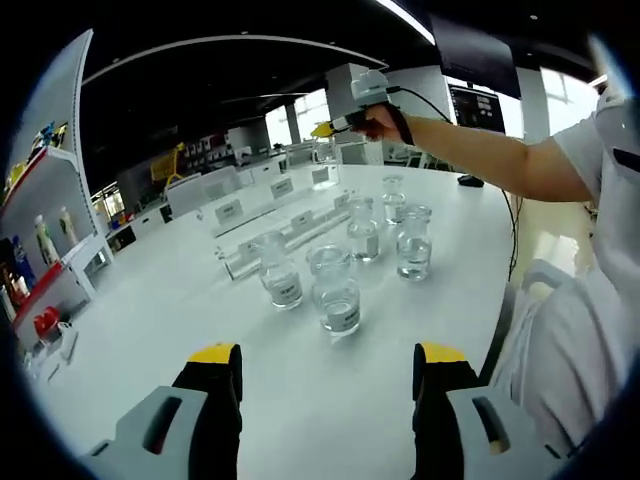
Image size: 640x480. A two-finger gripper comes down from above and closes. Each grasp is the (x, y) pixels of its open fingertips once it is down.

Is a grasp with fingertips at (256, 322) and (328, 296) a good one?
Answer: No

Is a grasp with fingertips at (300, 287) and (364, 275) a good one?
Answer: Yes

